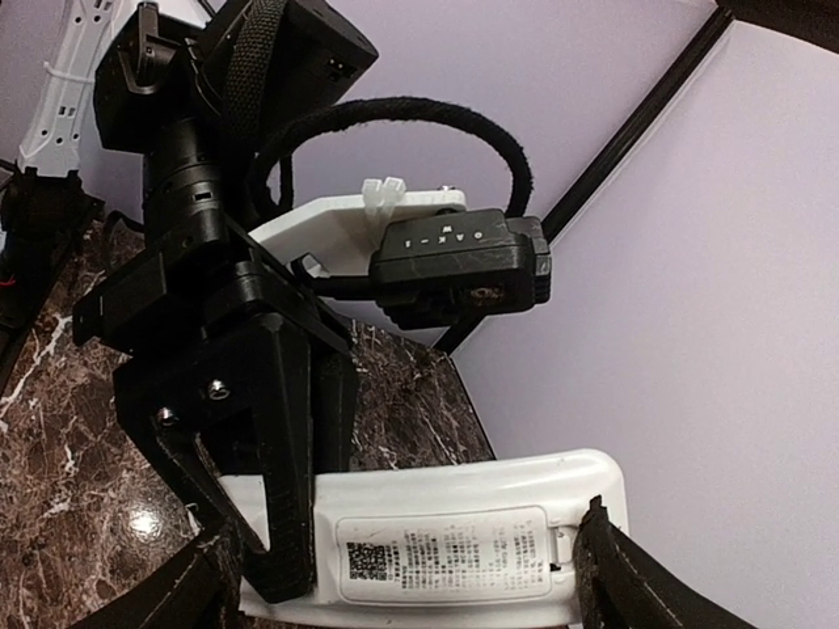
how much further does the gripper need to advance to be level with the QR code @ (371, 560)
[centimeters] 0.6 centimeters
